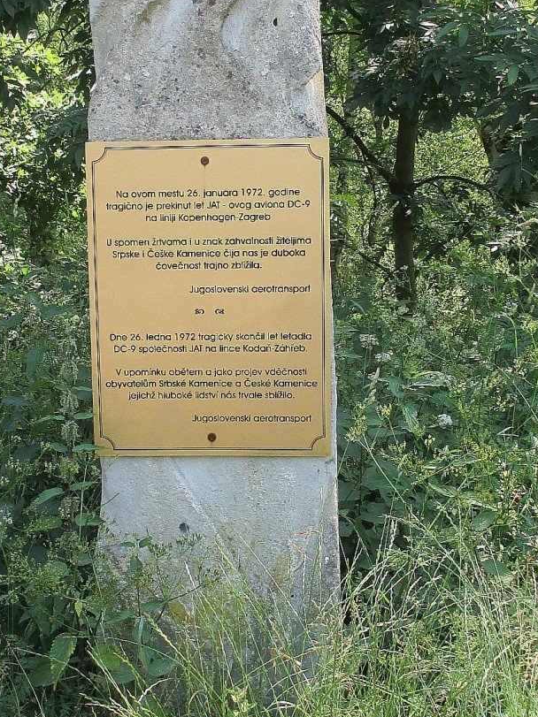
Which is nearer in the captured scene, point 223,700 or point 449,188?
point 223,700

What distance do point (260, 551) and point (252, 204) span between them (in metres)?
1.03

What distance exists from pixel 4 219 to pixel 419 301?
1979 millimetres

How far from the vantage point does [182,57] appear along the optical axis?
9.47 feet

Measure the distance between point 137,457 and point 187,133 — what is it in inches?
38.7

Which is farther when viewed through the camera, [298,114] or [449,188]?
[449,188]

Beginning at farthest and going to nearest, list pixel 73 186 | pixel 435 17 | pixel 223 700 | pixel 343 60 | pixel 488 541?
pixel 343 60 > pixel 73 186 > pixel 435 17 > pixel 488 541 > pixel 223 700

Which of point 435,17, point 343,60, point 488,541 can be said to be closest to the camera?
point 488,541

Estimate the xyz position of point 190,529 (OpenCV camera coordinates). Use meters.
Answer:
(-0.24, 0.51, 2.94)

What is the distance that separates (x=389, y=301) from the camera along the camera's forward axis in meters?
4.23

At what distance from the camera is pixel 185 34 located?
2.89m

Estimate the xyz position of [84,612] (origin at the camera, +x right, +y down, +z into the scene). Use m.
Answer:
(-0.49, 0.67, 2.60)

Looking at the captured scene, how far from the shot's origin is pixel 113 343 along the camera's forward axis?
2929 millimetres

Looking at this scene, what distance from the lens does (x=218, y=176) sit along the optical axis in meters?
2.86

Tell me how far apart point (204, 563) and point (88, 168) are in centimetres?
122

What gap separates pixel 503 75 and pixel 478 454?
2.51 metres

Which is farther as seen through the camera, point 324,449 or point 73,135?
point 73,135

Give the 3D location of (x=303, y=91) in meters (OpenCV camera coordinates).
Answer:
(0.10, -0.78, 2.84)

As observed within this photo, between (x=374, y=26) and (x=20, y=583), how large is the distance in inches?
193

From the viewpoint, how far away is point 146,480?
9.67 feet

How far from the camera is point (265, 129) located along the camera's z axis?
2861 millimetres

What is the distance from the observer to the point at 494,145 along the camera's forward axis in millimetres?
7050

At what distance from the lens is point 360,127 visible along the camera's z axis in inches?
391
